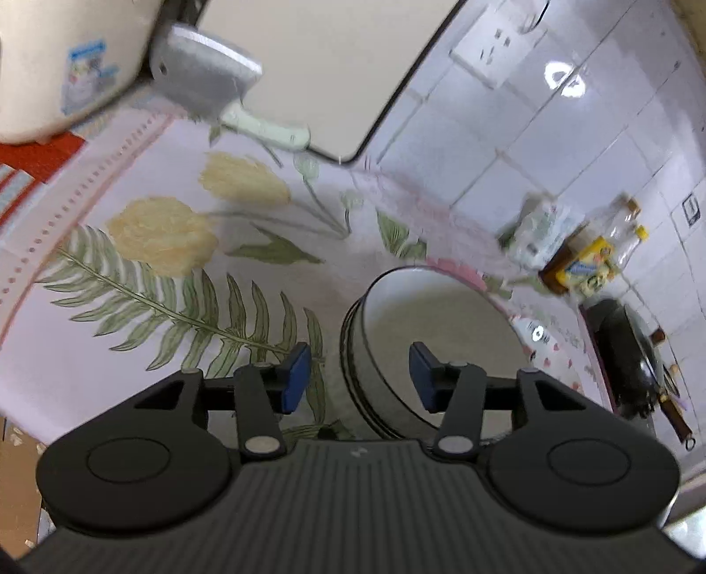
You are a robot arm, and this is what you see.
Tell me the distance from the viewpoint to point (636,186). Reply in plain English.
The camera sees point (636,186) at a depth of 45cm.
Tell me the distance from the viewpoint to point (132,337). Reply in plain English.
The camera sees point (132,337) at a depth of 17cm.
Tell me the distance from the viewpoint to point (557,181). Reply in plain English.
The camera sees point (557,181) at a depth of 47cm.
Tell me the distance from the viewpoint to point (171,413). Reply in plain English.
The camera sees point (171,413) at a depth of 6cm.
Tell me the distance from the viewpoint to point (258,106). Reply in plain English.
The camera sees point (258,106) at a depth of 35cm.
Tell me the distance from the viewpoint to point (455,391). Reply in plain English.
The camera sees point (455,391) at a depth of 8cm.
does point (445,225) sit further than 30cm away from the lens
Yes
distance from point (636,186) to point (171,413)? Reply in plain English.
The actual distance between point (636,186) and point (171,413) is close to 73cm.
